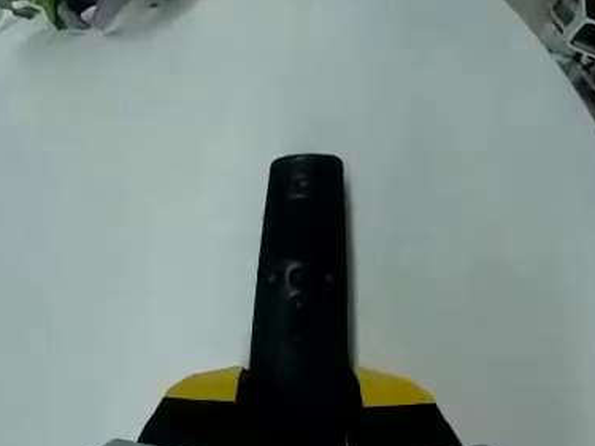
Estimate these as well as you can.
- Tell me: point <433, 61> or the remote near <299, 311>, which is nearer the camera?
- That would be the remote near <299, 311>.
